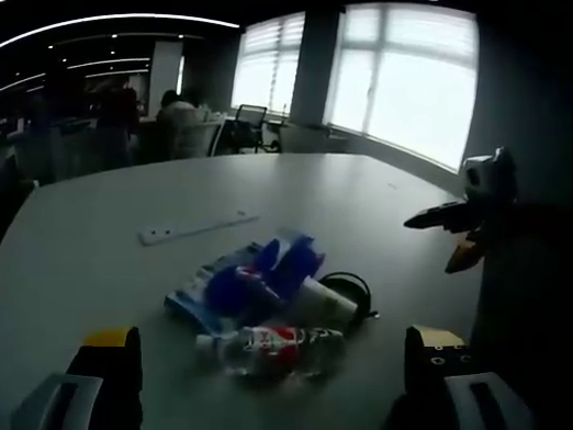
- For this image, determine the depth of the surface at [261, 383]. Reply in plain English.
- That's 229 mm.
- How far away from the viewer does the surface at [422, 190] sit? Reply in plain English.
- That's 960 mm.
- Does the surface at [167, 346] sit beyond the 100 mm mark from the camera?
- yep
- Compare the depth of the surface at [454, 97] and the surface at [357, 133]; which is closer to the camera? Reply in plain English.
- The surface at [454, 97] is closer.
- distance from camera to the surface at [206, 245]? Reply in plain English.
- 450 mm, roughly.
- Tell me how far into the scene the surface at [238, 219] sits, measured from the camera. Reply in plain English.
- About 545 mm from the camera.
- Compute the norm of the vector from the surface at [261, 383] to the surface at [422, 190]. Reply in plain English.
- Close to 1040 mm.
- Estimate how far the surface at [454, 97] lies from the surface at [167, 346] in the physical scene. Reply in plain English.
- Estimated: 2470 mm.
